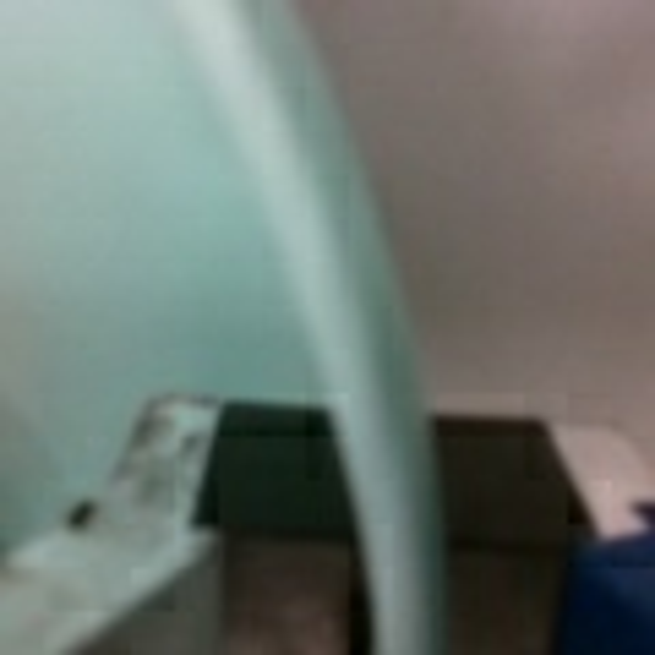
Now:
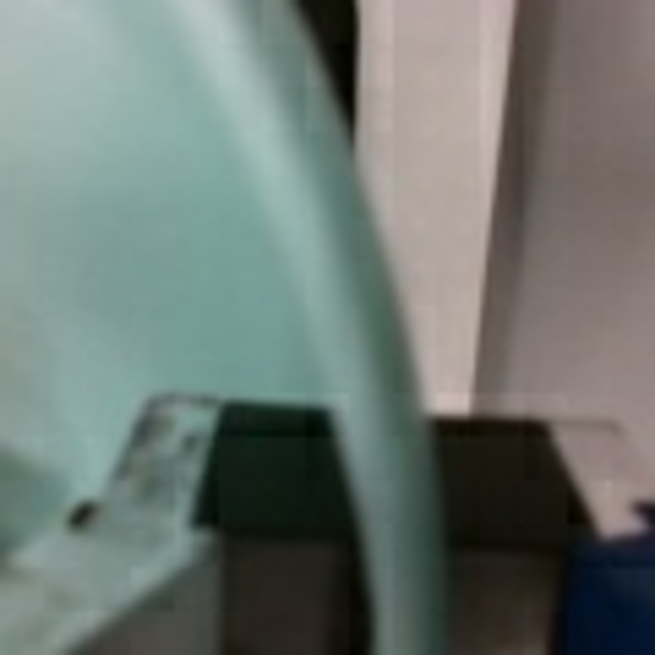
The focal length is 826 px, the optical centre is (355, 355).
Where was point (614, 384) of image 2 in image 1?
out of view
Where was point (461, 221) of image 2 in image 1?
out of view
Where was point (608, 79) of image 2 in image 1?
out of view
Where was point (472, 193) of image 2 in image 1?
out of view
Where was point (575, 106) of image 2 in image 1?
out of view
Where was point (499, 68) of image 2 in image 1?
out of view
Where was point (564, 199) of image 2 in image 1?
out of view
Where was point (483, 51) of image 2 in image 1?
out of view
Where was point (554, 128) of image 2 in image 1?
out of view
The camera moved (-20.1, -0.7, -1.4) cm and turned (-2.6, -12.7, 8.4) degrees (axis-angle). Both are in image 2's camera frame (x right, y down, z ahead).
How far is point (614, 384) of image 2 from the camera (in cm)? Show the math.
In image 1: out of view, so can't triangulate
Estimated depth: about 16.2 cm
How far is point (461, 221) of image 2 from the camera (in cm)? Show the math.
In image 1: out of view, so can't triangulate
Estimated depth: about 11.9 cm
